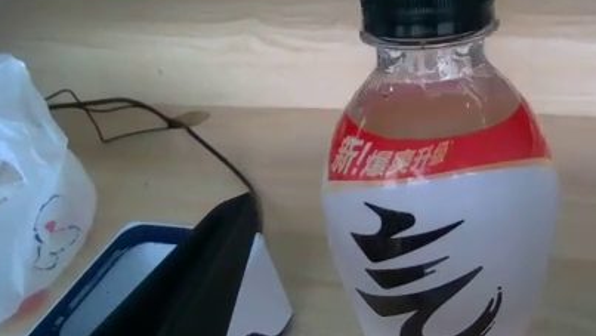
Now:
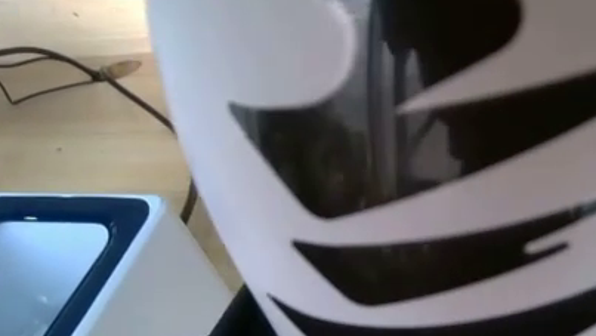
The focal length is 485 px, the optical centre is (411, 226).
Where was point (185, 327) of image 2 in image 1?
[262, 324]
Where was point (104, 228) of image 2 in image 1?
hidden
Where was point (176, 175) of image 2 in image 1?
hidden
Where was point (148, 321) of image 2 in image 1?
[243, 317]
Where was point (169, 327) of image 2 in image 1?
[253, 323]
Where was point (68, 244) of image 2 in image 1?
hidden
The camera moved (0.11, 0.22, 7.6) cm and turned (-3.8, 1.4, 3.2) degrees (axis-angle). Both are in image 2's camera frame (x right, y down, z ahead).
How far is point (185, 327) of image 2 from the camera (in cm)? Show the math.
Same point in image 1: (262, 324)
Lens distortion: small
With the camera's turn undone = (262, 324) rotated by (3.8, -1.4, -3.2) degrees = (256, 300)
Shift in x = 256 − 185 = 71 px
Pixels from centre = 256 − 411 = -155 px
Depth = (focal length × move right − pixels from centre × move ahead) ÷ shift = (485 × 0.11 − (-155) × 7.6) ÷ 71 = (53.35 − (-1178)) ÷ 71 = 1231.35 ÷ 71 = 17.3 cm
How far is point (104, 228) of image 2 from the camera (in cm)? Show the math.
Same point in image 1: hidden, so can't triangulate
Estimated depth ≈ 16.1 cm
